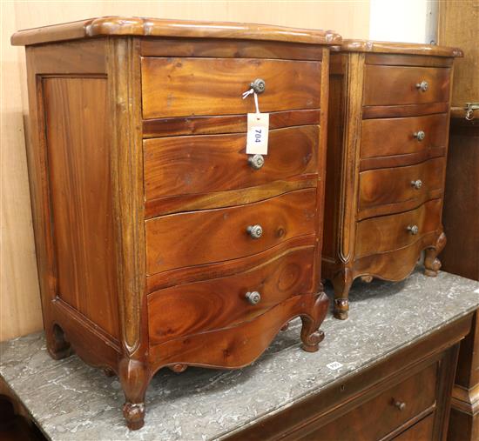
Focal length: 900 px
Question: Not the length, the width: how wide is the paper price tag? Reply in plain English.
Answer: Maybe 4 centimeters.

Question: What's the real length of the paper price tag, longest dimension? Reply in plain English.
Answer: About 7 centimeters, I think.

Question: Can you estimate how long the carved foot at (134, 390) is? Reply in plain English.
Answer: close to 12 centimeters

Question: What is the Euclidean distance between the paper price tag at (258, 133) and the carved foot at (134, 390)? Reply in plain English.
Answer: Looks like 48 centimeters.

Question: Checking: how far is the paper price tag from my camera right now? Reply in plain English.
Answer: I'd estimate 153 centimeters.

